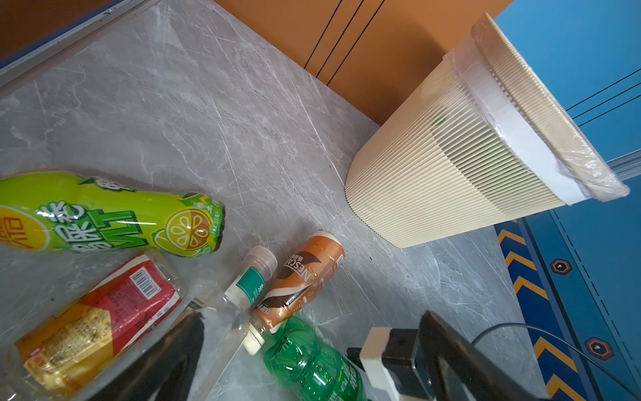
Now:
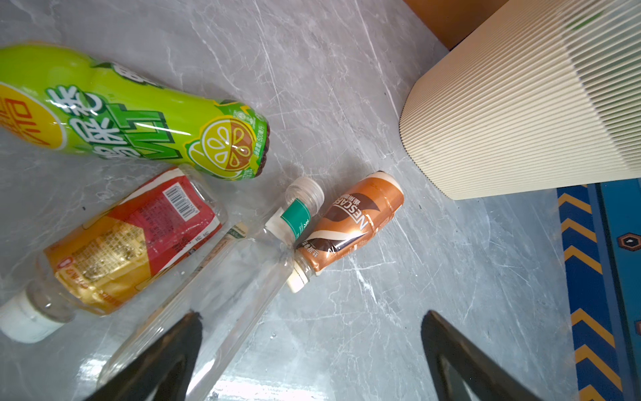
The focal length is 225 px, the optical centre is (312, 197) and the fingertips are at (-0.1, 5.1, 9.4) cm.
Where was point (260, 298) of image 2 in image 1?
[219, 367]
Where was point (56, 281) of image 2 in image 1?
[24, 370]
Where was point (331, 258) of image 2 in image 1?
[283, 313]
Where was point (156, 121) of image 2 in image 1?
[127, 218]
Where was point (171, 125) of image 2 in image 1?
[141, 219]
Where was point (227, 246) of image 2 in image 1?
[186, 317]
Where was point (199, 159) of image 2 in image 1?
[164, 244]
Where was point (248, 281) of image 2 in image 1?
[207, 350]
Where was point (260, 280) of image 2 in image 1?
[219, 348]
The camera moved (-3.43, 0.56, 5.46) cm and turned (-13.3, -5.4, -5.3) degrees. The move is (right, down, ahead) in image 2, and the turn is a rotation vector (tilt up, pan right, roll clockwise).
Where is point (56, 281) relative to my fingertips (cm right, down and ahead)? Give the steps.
Match in image 1: (24, 370)
Lens distortion: small, but non-square pixels can throw off triangulation
Depth ≈ 13.0 cm
Right of the camera ≈ -14.9 cm
Down from the camera ≈ 4.6 cm
From the fingertips = (right, down, depth) - fingertips = (-14.9, 4.6, 13.0) - (-0.1, 5.1, 9.4) = (-14.8, -0.5, 3.6) cm
Would closing now pinch that exact spot? no
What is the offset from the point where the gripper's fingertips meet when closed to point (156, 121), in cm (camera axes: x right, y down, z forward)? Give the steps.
Match in image 1: (127, 218)
Lens distortion: small, but non-square pixels can throw off triangulation
Depth ≈ 16.3 cm
Right of the camera ≈ -11.4 cm
Down from the camera ≈ -5.1 cm
From the fingertips = (right, down, depth) - fingertips = (-11.4, -5.1, 16.3) - (-0.1, 5.1, 9.4) = (-11.3, -10.2, 6.9) cm
Would closing now pinch that exact spot? no
